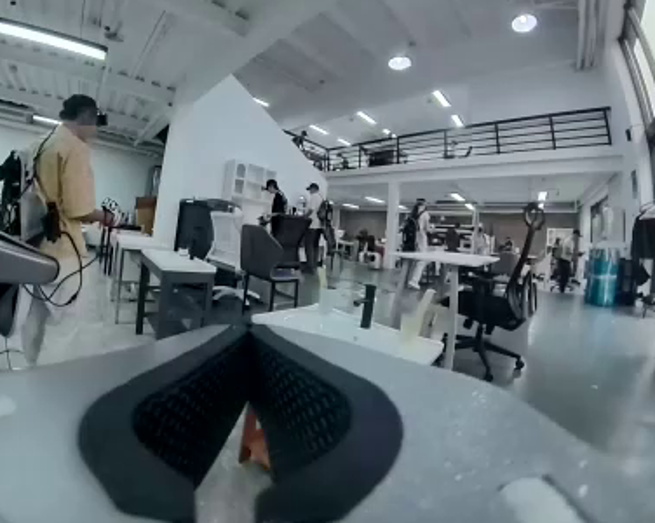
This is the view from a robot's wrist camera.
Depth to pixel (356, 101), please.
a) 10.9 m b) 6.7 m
b)
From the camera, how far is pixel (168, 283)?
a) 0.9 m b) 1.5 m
b)
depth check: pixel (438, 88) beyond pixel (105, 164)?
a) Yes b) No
a)
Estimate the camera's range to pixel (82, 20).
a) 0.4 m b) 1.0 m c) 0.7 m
b)
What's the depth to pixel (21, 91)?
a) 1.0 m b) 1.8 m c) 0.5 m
b)
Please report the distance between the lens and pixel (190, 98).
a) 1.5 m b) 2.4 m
b)
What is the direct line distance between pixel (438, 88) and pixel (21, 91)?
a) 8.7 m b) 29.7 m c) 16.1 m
a)
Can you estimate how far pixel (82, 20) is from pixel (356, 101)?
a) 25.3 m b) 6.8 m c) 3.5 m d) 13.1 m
b)
